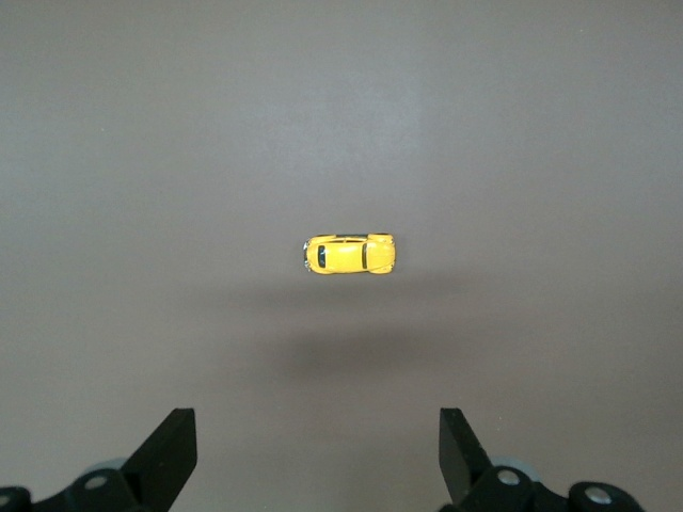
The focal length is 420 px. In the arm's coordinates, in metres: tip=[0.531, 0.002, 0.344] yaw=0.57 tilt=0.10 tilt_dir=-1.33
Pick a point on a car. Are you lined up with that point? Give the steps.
Car: pixel (350, 254)
Spot straight below the gripper: (345, 262)
Gap right in the picture ≈ 0.006 m
Gap up in the picture ≈ 0.010 m
Picture right, in the arm's axes = (cos(yaw), sin(yaw)) = (cos(0.57), sin(0.57)) = (0.842, 0.540)
Picture up, in the arm's axes = (-sin(yaw), cos(yaw)) = (-0.540, 0.842)
Move = gap right × picture right + gap up × picture up = 0.006 × (0.842, 0.540) + 0.010 × (-0.540, 0.842) = (0.000, 0.012) m
New position = tip + move = (0.531, 0.002) + (0.000, 0.012) = (0.531, 0.014) m
Length of the move = √(0.000² + 0.012²) = 0.012 m
Lined up (within 0.02 m)? 0.012 < 0.02, so yes
